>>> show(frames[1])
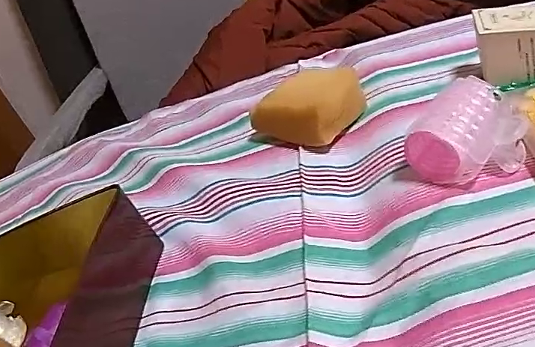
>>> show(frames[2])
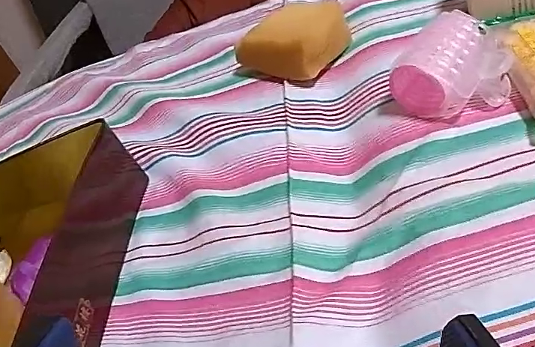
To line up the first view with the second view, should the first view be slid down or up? up
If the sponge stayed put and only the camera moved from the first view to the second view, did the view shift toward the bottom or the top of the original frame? the bottom
